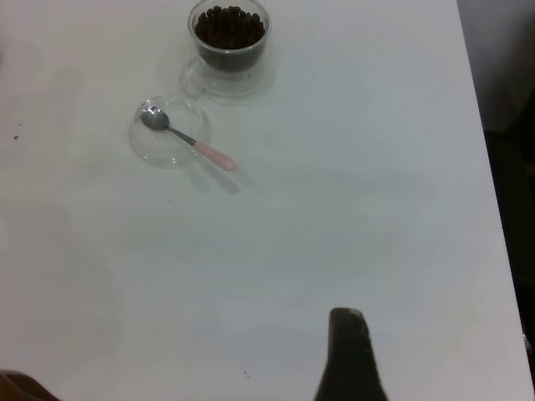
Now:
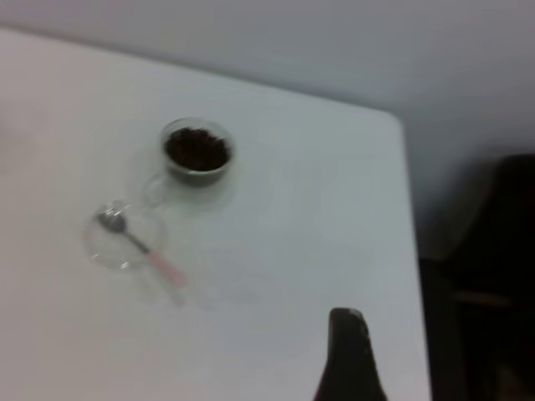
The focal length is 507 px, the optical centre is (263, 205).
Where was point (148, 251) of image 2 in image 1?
[194, 142]
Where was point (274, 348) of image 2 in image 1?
[337, 225]
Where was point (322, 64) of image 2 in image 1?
out of view
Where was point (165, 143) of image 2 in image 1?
[195, 25]
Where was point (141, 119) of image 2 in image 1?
[167, 12]
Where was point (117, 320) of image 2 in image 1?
[175, 213]
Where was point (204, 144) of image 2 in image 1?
[236, 23]
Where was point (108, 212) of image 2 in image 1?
[149, 110]
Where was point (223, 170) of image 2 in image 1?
[259, 48]
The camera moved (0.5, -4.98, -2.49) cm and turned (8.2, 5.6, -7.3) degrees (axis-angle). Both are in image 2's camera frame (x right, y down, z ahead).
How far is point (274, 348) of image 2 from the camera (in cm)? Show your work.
In image 1: (337, 225)
Lens distortion: small
With the camera's turn undone = (337, 225) rotated by (-8.2, -5.6, 7.3) degrees = (280, 304)
Parallax in y = 304 - 348 = -44 px
Pixels from centre = 304 - 205 = 99 px
Depth = (focal length · move down - pixels from centre · move ahead) / parallax = (507 · (-4.98) - 99 · (-2.49)) / (-44) = (-2524.86 - (-246.51)) / (-44) = -2278.35 / (-44) = 51.8 cm
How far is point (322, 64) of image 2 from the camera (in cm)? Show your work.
In image 1: out of view, so can't triangulate
Estimated depth ≈ 73.2 cm
